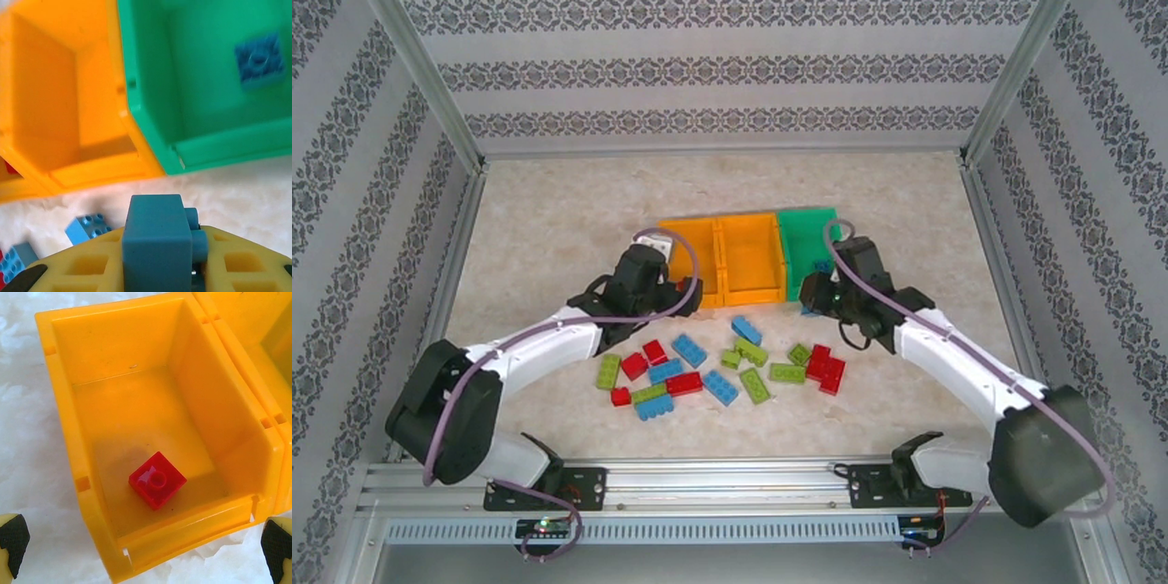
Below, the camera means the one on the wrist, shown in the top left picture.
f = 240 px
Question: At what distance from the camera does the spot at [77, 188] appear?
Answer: 22.6 cm.

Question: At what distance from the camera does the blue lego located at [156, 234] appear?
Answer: 6.8 cm.

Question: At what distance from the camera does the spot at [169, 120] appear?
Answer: 18.0 cm.

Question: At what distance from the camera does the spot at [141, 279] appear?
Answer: 6.9 cm.

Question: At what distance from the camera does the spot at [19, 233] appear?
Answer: 30.1 cm.

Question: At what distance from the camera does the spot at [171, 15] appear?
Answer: 23.3 cm.

